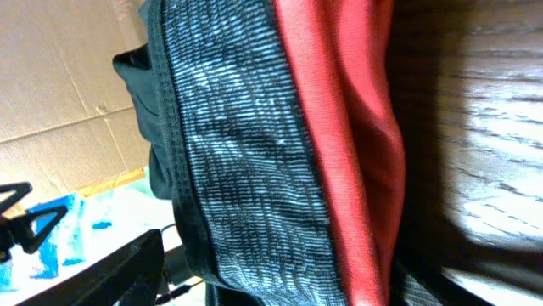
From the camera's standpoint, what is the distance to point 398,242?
7.7cm

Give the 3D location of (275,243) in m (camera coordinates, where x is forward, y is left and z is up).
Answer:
(0.075, -0.002, -0.025)

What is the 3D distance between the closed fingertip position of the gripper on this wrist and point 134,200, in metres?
1.015

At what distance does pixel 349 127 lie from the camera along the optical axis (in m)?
0.064

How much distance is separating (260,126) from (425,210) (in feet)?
0.148

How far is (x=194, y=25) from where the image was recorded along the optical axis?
0.232 ft

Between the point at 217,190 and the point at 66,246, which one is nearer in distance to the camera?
the point at 217,190

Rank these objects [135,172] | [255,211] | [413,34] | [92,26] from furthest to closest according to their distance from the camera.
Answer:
[135,172] > [92,26] > [255,211] > [413,34]

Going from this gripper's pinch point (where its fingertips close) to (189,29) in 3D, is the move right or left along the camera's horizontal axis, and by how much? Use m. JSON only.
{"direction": "left", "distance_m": 0.020}

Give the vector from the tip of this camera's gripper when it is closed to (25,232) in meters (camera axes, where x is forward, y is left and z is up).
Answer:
(0.333, 0.381, -0.092)

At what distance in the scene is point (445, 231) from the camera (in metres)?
0.063

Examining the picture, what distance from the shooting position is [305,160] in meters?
0.067

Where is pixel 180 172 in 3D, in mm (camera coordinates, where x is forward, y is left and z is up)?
(81, 26, -6)

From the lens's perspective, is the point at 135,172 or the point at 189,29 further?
the point at 135,172

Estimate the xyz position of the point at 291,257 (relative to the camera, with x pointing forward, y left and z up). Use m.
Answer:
(0.074, -0.006, -0.028)

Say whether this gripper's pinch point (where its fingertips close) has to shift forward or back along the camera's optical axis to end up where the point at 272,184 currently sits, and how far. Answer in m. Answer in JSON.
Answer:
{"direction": "back", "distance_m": 0.022}

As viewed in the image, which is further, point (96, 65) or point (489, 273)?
point (96, 65)

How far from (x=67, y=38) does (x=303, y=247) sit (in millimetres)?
946

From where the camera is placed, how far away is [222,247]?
8.2 centimetres

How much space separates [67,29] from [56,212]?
559 millimetres

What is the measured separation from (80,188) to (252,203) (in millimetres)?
1032

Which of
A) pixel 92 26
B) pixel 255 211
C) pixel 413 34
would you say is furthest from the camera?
pixel 92 26

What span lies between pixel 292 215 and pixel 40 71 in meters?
0.963

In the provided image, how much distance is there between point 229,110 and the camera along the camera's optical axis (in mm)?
73

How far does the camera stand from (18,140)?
0.788 meters

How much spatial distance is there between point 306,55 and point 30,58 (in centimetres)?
96.7

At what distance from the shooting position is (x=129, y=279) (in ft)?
0.228
